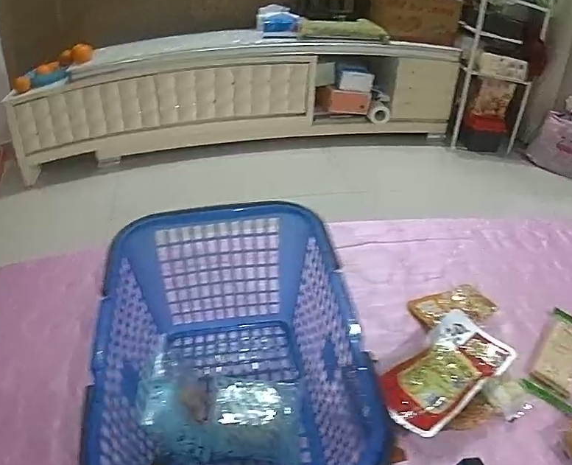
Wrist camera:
Q: What is the distance between the camera and the spot at pixel (272,18)?
A: 1.47 m
Q: Which is closer to where the photo was taken from, the spot at pixel (414,133) or the spot at pixel (130,207)?
A: the spot at pixel (130,207)
Q: Say the depth of the spot at pixel (336,340).
A: 0.30 m
Q: How far from the camera would you say the spot at pixel (65,102) is?
A: 1.38 m
Q: How far apart, point to point, are the spot at pixel (336,340) and the spot at pixel (65,102)?
A: 1.45 m
Q: Tell me how far into the scene the spot at pixel (460,77) sits, measured from the camera.
A: 1.63 m
Q: Please tell me the depth of the spot at pixel (236,153) as seen from the camera.
A: 1.62 m
Q: Estimate, in the real 3D scene, the distance from the spot at pixel (272,18) to the spot at pixel (414,133).
A: 0.75 m
